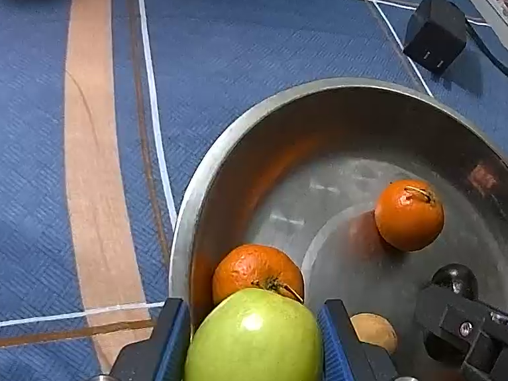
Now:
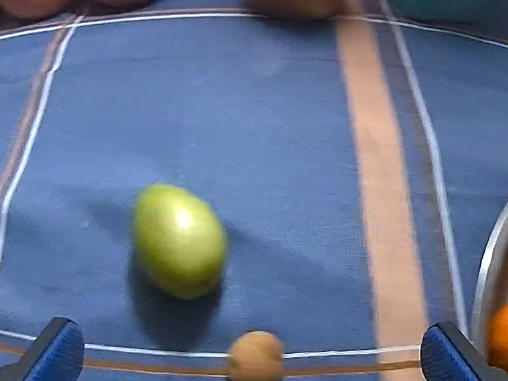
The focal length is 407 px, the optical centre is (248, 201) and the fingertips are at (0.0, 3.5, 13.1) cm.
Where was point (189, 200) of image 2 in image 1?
out of view
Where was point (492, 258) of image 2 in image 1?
[193, 197]
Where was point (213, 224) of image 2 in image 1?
out of view
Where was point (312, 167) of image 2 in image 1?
[19, 128]
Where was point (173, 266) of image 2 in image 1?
out of view
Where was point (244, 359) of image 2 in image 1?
out of view
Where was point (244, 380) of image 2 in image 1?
out of view
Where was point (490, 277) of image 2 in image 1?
[191, 218]
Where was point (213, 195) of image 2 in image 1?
out of view
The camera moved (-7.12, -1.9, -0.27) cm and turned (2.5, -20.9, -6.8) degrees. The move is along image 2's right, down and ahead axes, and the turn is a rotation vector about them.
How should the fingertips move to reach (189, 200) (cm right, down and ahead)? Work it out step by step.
Same point in image 1: out of view, so can't triangulate
Estimated depth ≈ 17.1 cm
Right of the camera = (x − centre x) × depth ÷ focal length = (189 − 248) × 17.1 ÷ 407 = -2.5 cm
Down from the camera = (y − centre y) × depth ÷ focal length = (200 − 201) × 17.1 ÷ 407 = 0.0 cm
Offset = (right, down, depth) − fingertips = (-2.5, 0.0, 17.1) − (0.0, 3.5, 13.1) = (-2.5, -3.5, 4.0) cm
Between the fingers? no
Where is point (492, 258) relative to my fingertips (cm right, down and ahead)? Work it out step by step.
Same point in image 1: (193, 197)
Lens distortion: too large to triangulate
Estimated depth ≈ 15.3 cm
Right of the camera ≈ 10.6 cm
Down from the camera ≈ 2.5 cm
Offset = (right, down, depth) − fingertips = (10.6, 2.5, 15.3) − (0.0, 3.5, 13.1) = (10.6, -1.0, 2.2) cm
Between the fingers? no
